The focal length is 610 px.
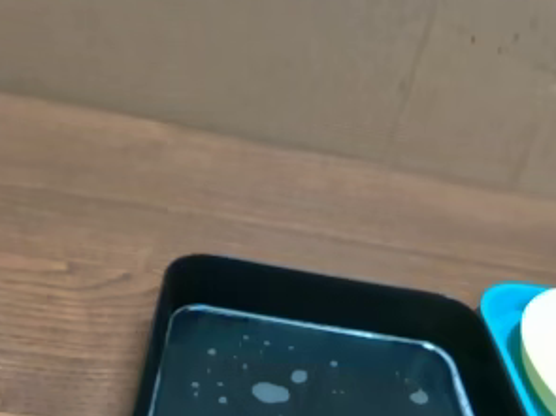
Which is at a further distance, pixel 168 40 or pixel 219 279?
pixel 168 40

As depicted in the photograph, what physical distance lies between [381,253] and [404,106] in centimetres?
19.6

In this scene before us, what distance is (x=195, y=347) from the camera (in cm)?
33.8

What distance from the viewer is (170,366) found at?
1.057 ft

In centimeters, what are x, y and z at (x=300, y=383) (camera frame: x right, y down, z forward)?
(1.3, 9.6, 33.2)

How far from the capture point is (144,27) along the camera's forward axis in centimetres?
57.5

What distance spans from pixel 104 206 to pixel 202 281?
138 mm

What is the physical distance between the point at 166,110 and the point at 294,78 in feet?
0.43

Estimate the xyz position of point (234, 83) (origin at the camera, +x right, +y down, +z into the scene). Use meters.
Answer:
(-0.042, -0.121, 0.601)

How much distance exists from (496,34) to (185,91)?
30.4 cm

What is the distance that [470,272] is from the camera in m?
0.48

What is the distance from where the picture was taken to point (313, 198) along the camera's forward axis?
0.54 meters

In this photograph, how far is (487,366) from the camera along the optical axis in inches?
13.46

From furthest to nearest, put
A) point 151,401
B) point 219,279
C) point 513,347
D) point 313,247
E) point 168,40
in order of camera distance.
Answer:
point 168,40 > point 313,247 > point 513,347 > point 219,279 > point 151,401

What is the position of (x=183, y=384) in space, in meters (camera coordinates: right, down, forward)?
(-0.048, 0.091, 0.314)

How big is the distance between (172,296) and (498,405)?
0.19 metres

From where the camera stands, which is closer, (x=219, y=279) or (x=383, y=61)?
(x=219, y=279)

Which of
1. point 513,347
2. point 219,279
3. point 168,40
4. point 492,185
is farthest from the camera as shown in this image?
point 492,185

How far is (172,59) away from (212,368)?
35.3 cm

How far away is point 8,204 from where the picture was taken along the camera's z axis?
434 mm

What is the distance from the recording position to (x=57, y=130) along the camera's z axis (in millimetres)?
546

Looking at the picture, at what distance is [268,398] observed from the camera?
31.8 cm

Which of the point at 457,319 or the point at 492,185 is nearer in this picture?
the point at 457,319
